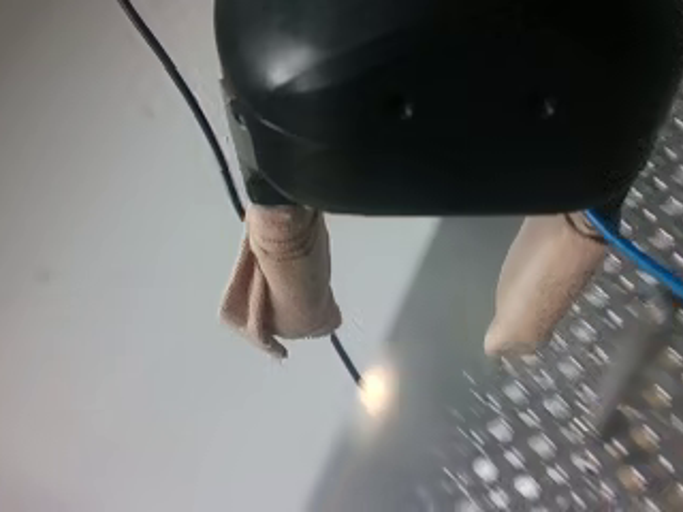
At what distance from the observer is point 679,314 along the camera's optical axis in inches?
11.88

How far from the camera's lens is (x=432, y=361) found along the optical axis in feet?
1.061

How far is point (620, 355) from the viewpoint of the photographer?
0.301 metres

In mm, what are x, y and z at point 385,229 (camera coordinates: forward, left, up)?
(367, -25, 15)

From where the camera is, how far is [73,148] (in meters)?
0.457

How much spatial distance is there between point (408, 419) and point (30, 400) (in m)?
0.215

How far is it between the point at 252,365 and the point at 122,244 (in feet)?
0.408

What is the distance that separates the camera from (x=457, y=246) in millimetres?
349

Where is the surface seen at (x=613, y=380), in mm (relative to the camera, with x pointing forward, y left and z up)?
(297, -128, -59)

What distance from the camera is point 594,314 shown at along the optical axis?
0.313m

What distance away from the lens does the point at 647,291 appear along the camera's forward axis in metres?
0.311

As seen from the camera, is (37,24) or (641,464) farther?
(37,24)

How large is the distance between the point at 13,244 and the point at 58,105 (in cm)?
11.2

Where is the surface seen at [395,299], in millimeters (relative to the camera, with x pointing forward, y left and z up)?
(345, -29, -23)

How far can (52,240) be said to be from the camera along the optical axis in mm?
424

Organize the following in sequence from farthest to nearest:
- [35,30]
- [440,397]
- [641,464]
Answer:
[35,30], [440,397], [641,464]

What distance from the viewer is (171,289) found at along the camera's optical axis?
0.385 m

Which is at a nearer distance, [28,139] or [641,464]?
[641,464]

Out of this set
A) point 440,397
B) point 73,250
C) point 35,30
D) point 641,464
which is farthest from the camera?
point 35,30

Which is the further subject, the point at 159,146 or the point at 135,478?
the point at 159,146

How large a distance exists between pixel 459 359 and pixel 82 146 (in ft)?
0.983

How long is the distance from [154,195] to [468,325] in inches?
8.62
